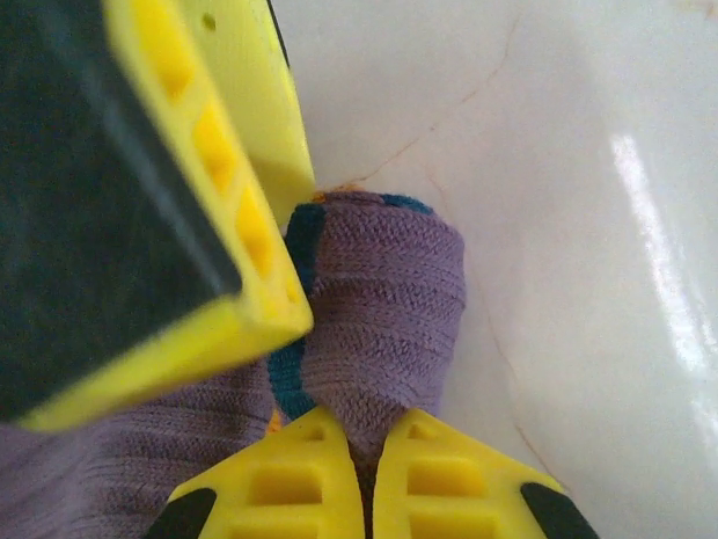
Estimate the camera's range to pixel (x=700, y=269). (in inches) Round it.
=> 4 in
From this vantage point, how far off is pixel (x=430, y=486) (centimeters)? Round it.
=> 7 cm
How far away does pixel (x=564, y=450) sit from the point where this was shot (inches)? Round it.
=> 4 in
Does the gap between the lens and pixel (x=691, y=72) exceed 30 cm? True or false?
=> False
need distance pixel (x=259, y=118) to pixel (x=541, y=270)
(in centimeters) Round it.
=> 7 cm
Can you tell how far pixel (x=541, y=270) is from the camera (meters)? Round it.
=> 0.11 m
